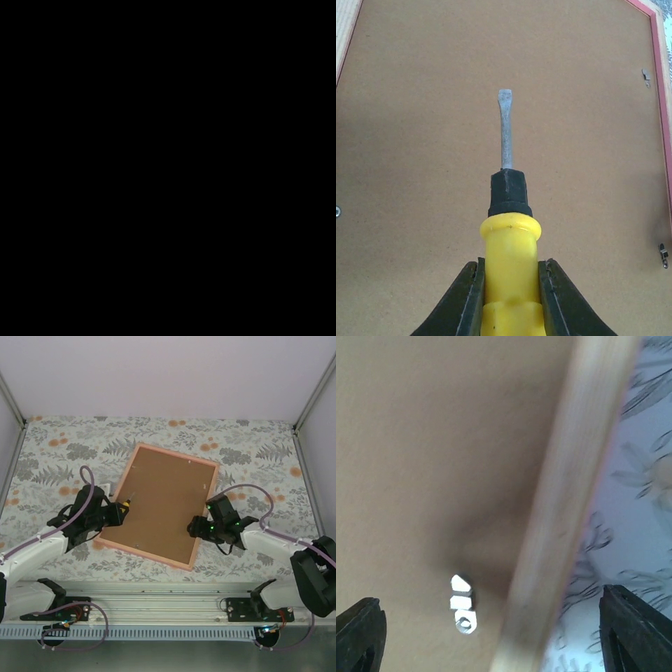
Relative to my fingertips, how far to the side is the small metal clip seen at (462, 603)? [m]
Left by 0.006 metres

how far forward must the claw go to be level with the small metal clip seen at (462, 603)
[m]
0.018 metres

